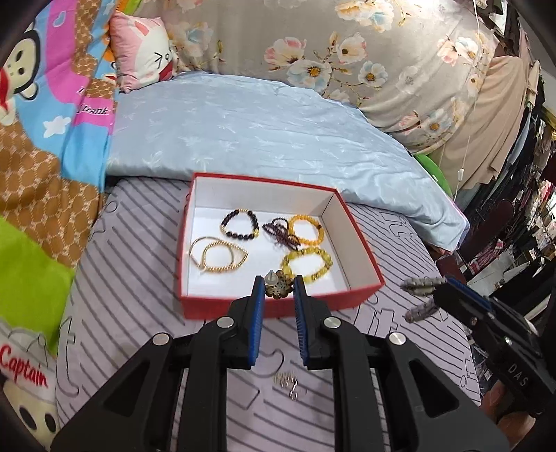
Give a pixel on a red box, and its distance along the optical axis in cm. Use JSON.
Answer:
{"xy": [278, 308], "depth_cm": 20.5}

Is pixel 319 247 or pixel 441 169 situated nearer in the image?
pixel 319 247

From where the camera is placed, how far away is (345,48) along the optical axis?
2.427 ft

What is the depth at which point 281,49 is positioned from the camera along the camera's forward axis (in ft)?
2.474

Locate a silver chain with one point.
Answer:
[287, 381]

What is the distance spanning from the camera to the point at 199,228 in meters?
0.292

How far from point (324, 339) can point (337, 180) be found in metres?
0.394

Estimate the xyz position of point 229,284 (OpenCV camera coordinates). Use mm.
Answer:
(-59, 71, 249)

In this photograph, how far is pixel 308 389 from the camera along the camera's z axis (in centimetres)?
18.4

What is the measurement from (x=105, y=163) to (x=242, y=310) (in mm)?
367

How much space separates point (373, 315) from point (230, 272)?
21.3 centimetres

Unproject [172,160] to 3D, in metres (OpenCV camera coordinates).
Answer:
(-0.179, -0.112, 0.321)

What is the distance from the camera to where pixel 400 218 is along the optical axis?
0.500 m

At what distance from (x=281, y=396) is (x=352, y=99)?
129.0 cm

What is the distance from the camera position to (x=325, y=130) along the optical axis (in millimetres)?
667

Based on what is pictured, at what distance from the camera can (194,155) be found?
0.346m

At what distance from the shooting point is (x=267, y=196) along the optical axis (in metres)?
0.331

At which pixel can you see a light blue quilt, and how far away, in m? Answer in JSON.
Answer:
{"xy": [264, 131], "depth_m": 0.499}

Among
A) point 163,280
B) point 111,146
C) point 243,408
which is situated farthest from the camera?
point 111,146

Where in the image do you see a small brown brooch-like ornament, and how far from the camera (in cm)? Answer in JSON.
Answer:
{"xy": [277, 287], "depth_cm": 12.8}

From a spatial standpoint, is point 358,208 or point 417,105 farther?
point 417,105
